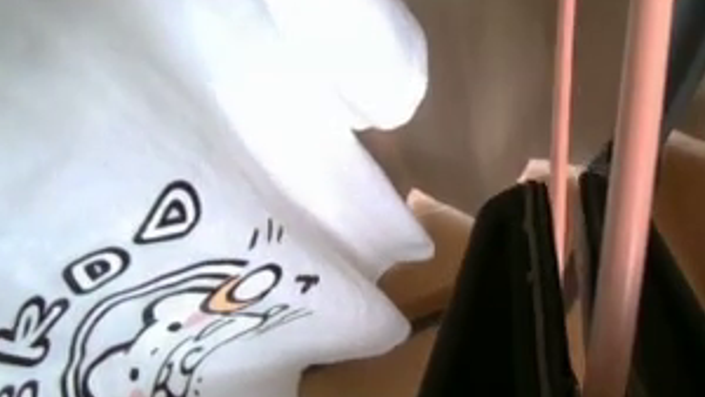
Question: In this picture, how far from the camera is the point at (144, 226)?
[A] 0.506 metres
[B] 0.244 metres
[C] 0.351 metres
[D] 0.169 metres
Answer: [C]

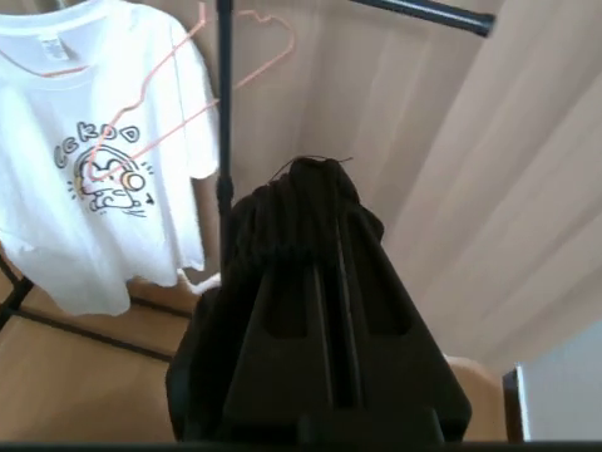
Question: In this picture, how far from the camera is the point at (497, 416)?
[A] 1.397 metres
[B] 2.868 metres
[C] 5.887 metres
Answer: [A]

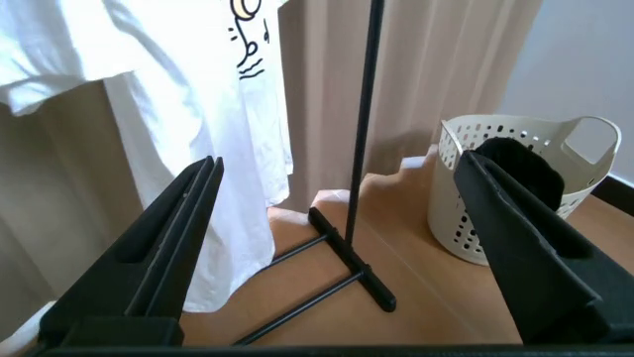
Question: In this picture, how far from the camera is the point at (473, 277)?
[A] 1.634 metres
[B] 0.931 metres
Answer: [B]

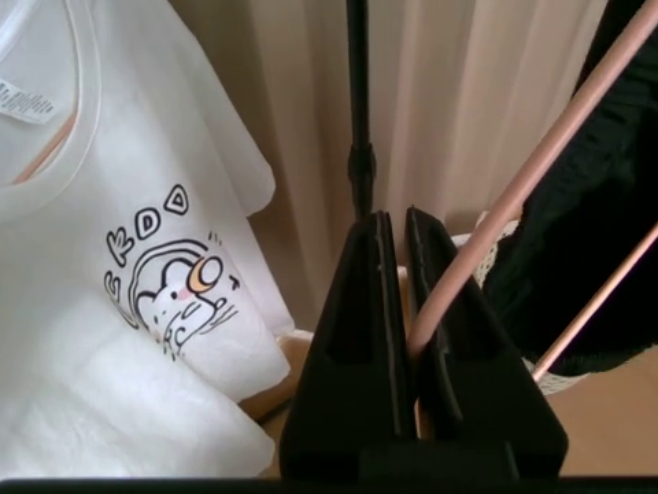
Question: In this picture, how far from the camera is the point at (635, 383)?
[A] 1.956 metres
[B] 1.134 metres
Answer: [B]

